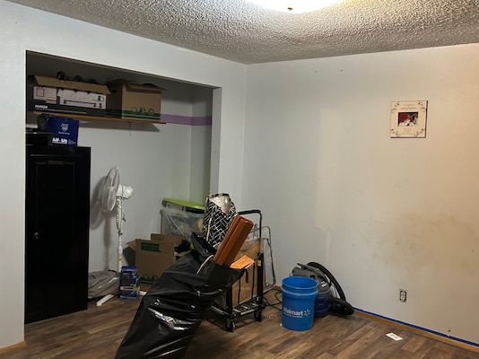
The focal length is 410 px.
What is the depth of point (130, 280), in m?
3.902
